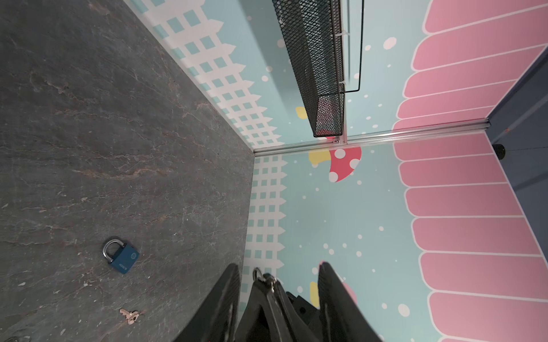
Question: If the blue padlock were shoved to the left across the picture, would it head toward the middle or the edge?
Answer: The edge.

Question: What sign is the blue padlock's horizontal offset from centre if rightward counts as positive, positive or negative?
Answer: Negative.

